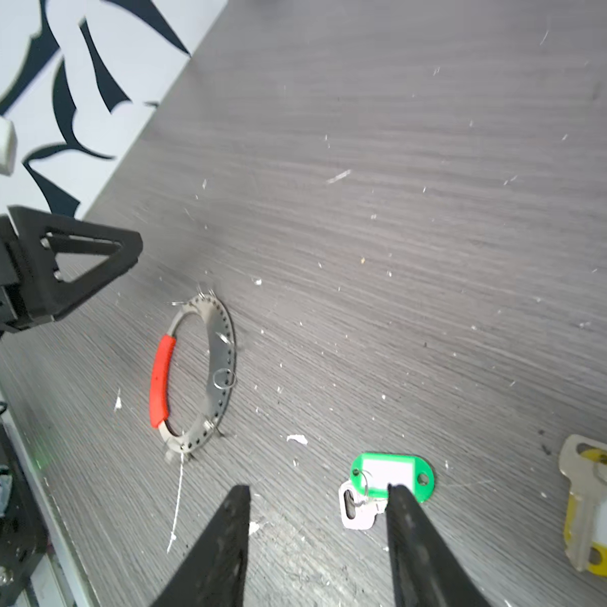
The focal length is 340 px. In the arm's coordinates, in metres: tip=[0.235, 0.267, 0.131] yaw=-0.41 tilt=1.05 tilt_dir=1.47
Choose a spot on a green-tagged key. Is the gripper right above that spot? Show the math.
Green-tagged key: at (392, 472)
Spot straight below the gripper: (418, 503)
Offset right in the picture ≈ -0.012 m
Offset up in the picture ≈ 0.015 m
Picture right, in the arm's axes = (cos(yaw), sin(yaw)) = (cos(-0.41), sin(-0.41)) = (0.917, -0.399)
Picture up, in the arm's axes = (-sin(yaw), cos(yaw)) = (0.399, 0.917)
Move = offset right × picture right + offset up × picture up = -0.012 × (0.917, -0.399) + 0.015 × (0.399, 0.917) = (-0.005, 0.019) m
Goal = tip + move = (0.235, 0.267) + (-0.005, 0.019) = (0.230, 0.286) m
Length of the move = √((-0.005)² + 0.019²) = 0.01965 m
Lined up (within 0.02 m)? 0.01965 < 0.02, so yes
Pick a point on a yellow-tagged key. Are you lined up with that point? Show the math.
Yellow-tagged key: at (603, 517)
Spot straight below the gripper: (418, 503)
Offset right in the picture ≈ 0.082 m
Offset up in the picture ≈ -0.006 m
Picture right, in the arm's axes = (cos(yaw), sin(yaw)) = (cos(-0.41), sin(-0.41)) = (0.917, -0.399)
Picture up, in the arm's axes = (-sin(yaw), cos(yaw)) = (0.399, 0.917)
Move = offset right × picture right + offset up × picture up = 0.082 × (0.917, -0.399) + (-0.006) × (0.399, 0.917) = (0.073, -0.038) m
Goal = tip + move = (0.235, 0.267) + (0.073, -0.038) = (0.308, 0.229) m
Length of the move = √(0.073² + (-0.038)²) = 0.082 m
Lined up (within 0.02 m)? 0.082 ≥ 0.02, so no
